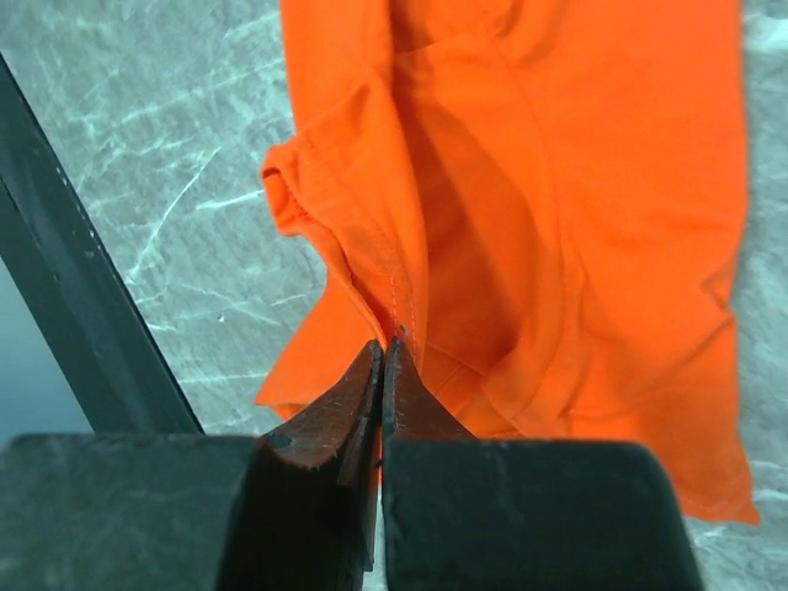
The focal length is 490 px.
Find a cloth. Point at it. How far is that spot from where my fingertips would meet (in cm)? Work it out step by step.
Where the fingertips would meet: pixel (386, 353), depth ≈ 14.9 cm
Cloth: pixel (512, 175), depth ≈ 25.5 cm
Ahead = object depth − fingertip depth = 25.5 − 14.9 = 10.6 cm
Right of the fingertips ≈ 6.3 cm
Down from the fingertips ≈ -8.0 cm
Distance = √(ahead² + right² + down²) = √(10.6² + 6.3² + (-8.0)²) = 14.7 cm
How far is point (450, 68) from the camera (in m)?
0.259
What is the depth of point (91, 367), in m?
0.421
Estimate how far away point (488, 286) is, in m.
0.263
